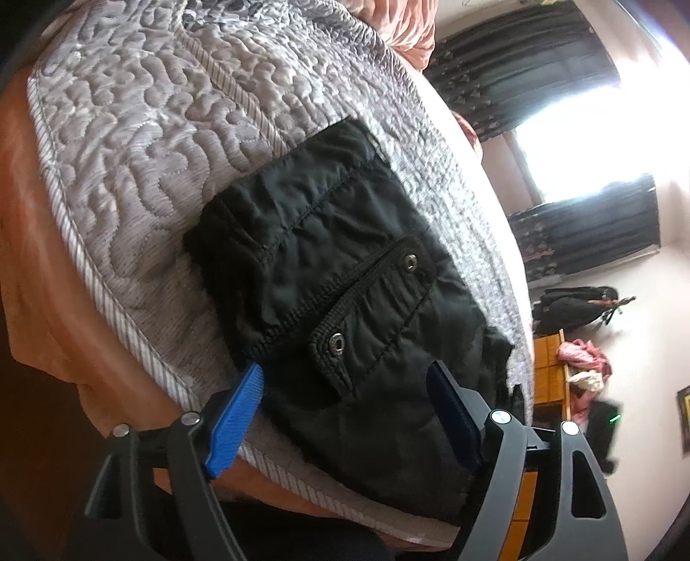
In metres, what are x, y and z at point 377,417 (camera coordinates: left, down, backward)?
(-0.020, 0.074, -0.145)

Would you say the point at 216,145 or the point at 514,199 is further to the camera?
the point at 514,199

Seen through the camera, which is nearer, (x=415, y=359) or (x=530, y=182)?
(x=415, y=359)

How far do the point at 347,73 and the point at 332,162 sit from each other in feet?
0.82

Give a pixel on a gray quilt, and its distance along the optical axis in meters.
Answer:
[142,143], 0.101 meters

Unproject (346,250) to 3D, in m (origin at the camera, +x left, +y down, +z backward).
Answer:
(-0.002, -0.025, -0.152)

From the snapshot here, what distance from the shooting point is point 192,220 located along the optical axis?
12.2 cm

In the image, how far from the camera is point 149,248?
102 mm

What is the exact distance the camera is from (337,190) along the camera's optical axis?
15.1cm

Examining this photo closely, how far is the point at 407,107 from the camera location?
0.42 metres

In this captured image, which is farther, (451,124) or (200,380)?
(451,124)

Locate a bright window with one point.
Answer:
(573, 143)

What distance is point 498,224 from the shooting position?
92.1 cm

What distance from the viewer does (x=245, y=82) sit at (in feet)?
0.51

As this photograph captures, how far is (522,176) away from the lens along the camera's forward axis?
2.47m

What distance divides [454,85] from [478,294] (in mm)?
3035

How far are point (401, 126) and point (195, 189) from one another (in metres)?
0.34

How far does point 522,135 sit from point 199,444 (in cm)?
358.9

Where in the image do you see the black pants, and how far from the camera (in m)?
(345, 276), 0.149 m

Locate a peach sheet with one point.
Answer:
(47, 276)

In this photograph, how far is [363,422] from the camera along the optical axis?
0.14m
